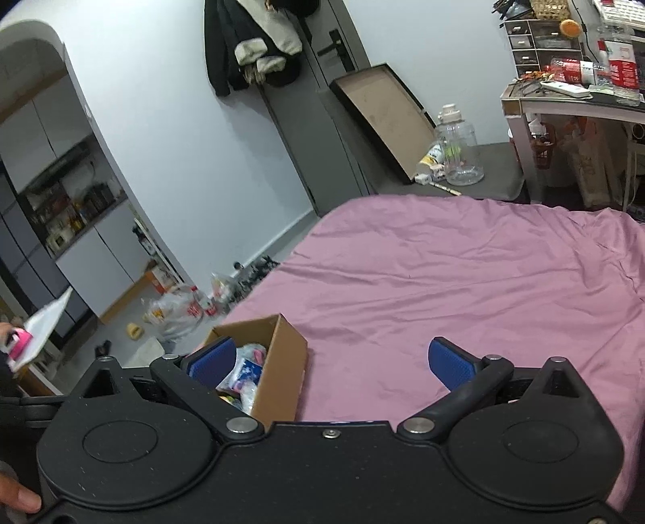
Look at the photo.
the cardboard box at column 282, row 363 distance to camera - 399 millimetres.
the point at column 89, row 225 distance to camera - 1917 millimetres.
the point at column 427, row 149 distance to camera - 991 millimetres.
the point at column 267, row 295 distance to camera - 665 millimetres.
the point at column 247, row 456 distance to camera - 47 millimetres.
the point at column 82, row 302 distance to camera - 2183 millimetres.
